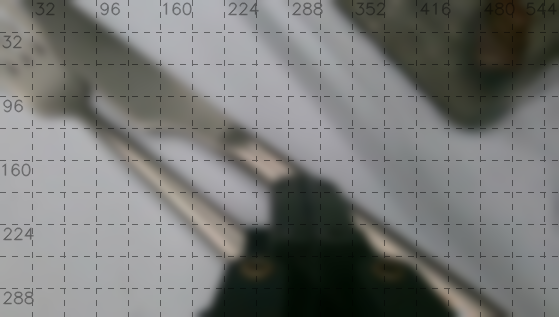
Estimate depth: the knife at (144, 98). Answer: around 4.9 in
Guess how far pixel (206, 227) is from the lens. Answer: around 4.4 in
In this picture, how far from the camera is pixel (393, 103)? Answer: around 5.0 in
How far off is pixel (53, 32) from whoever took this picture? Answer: around 5.4 in
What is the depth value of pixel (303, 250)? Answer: around 2.8 in
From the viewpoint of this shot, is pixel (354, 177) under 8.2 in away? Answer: yes
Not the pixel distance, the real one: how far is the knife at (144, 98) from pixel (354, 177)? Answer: around 2.8 in
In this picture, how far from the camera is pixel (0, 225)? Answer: around 4.5 in
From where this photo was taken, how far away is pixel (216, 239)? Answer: around 4.3 in
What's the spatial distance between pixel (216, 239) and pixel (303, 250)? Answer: around 1.7 in
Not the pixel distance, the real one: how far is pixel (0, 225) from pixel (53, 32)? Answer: around 2.8 in
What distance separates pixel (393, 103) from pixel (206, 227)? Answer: around 2.8 in
